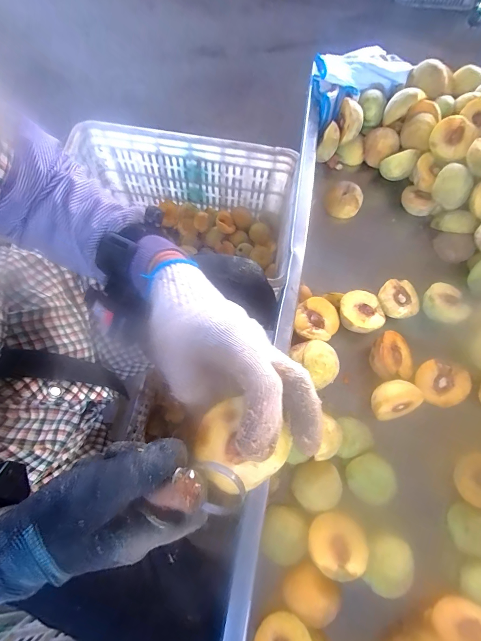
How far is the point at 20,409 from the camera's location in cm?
31.0

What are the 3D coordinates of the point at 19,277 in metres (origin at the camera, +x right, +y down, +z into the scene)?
(-0.254, -0.049, 0.363)

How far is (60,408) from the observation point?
1.131 feet

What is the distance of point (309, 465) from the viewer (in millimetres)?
378

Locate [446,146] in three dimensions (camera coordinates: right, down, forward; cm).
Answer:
(31.7, -26.7, 51.5)

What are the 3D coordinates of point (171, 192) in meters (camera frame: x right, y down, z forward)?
(-0.191, -0.349, 0.889)

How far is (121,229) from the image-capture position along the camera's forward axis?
0.959m

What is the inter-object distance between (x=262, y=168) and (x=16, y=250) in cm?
61.3

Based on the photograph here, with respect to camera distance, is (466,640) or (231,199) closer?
(466,640)

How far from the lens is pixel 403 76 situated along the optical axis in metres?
0.574

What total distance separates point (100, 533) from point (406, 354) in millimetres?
409

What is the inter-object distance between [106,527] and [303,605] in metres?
0.272

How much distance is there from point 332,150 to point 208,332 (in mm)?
482

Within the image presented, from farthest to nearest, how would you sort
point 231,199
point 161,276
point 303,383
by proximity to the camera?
1. point 231,199
2. point 161,276
3. point 303,383

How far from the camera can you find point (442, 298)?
0.459m

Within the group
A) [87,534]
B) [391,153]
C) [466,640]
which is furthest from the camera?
[391,153]

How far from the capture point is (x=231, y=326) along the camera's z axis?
0.209 metres

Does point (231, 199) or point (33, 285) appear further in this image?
point (231, 199)

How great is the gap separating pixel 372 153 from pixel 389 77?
0.451 feet

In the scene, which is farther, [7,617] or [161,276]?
[7,617]

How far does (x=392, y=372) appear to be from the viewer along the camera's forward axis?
0.413 meters

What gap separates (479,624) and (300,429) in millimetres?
338

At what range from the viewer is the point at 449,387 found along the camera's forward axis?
411 millimetres
